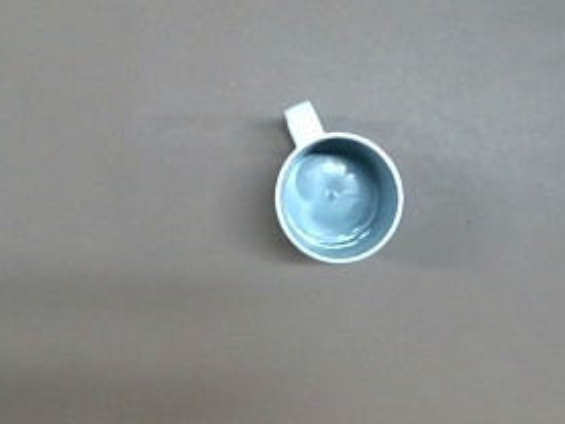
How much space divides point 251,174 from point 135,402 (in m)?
0.199

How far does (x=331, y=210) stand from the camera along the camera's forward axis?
1.942 ft

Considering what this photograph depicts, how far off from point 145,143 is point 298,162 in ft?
0.380

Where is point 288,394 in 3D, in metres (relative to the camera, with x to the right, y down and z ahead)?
(0.005, 0.143, 0.607)

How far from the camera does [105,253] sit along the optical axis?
60.4cm

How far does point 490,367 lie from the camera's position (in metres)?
0.603

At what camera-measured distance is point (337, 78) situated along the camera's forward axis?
597 mm

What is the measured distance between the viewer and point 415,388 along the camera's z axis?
605 mm

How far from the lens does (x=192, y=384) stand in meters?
0.607

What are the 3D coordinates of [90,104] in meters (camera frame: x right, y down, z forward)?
(-0.143, -0.079, 0.599)

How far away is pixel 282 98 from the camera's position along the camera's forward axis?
599mm

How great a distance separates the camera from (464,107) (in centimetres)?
59.6

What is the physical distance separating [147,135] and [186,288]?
4.68 inches

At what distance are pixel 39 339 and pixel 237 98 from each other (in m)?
0.239

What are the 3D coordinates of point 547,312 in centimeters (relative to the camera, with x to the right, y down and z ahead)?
(20.4, 7.8, 60.0)

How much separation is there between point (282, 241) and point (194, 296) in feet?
0.261

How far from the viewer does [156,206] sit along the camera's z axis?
60.2cm

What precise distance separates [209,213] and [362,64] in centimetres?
15.9
